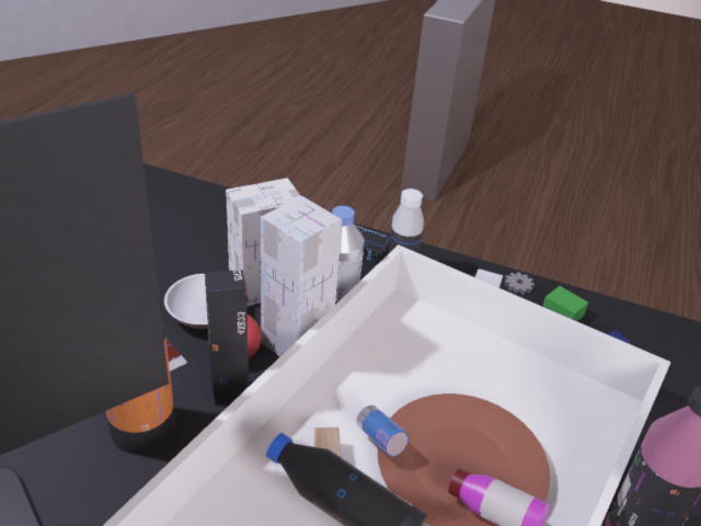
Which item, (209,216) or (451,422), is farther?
(209,216)

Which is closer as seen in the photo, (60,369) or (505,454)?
(60,369)

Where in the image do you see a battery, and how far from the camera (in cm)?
[382, 430], 85.8 cm

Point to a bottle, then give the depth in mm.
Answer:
(341,487), 740 mm

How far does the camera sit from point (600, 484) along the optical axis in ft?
2.890

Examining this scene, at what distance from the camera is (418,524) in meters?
0.723

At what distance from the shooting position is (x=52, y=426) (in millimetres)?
732

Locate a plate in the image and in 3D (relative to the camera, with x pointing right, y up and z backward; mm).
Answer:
[464, 445], at (139, -221, -908)

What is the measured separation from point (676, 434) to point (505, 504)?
0.617 feet

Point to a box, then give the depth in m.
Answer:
[227, 333], 0.869 m

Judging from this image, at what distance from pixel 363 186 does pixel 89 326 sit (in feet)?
7.276

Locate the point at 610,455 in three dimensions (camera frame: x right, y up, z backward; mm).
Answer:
(319, -235, -916)

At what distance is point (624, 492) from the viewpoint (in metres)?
0.792

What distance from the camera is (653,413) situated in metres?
0.979

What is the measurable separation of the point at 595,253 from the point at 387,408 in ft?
6.141

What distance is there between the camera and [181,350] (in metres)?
1.010

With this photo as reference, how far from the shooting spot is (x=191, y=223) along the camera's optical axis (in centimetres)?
124.1

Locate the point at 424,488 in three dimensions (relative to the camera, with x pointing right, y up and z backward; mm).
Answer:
(84, -257, -855)

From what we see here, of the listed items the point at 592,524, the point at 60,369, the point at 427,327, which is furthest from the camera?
the point at 427,327

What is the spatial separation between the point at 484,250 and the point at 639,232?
61.7 cm

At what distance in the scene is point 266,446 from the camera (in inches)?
35.08
